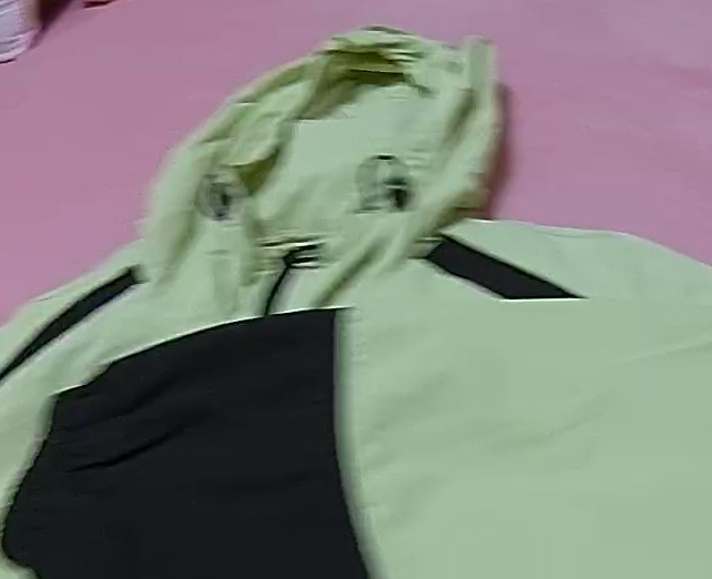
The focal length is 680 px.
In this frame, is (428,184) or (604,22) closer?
(428,184)

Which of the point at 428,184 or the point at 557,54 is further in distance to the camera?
the point at 557,54

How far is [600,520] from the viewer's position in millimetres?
242

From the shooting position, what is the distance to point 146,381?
351mm

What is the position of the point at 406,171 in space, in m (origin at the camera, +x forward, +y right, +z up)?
(0.402, 0.029, 0.071)

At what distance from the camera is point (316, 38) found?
69.6 cm

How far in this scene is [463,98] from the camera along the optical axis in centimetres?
43.2

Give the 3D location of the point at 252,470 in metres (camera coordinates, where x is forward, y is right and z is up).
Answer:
(0.299, -0.048, -0.081)

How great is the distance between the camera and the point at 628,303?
314mm

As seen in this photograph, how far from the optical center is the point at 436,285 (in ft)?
1.165

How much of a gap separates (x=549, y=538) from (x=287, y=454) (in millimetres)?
122

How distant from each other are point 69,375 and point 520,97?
38.1cm

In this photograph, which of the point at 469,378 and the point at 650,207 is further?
the point at 650,207

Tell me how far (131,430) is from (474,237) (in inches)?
8.36

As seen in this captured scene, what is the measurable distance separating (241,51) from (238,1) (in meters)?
0.202

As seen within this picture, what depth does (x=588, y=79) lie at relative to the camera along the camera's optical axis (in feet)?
1.694

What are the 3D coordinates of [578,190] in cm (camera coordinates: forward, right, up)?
(41.1, 13.7, 6.7)

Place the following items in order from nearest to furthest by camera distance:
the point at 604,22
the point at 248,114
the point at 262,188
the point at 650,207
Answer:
the point at 650,207 → the point at 262,188 → the point at 248,114 → the point at 604,22

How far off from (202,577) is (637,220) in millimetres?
306

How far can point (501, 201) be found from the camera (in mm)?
419

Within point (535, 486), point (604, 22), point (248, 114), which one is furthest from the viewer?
point (604, 22)

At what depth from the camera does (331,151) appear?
0.448m

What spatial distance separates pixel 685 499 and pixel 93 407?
0.983ft
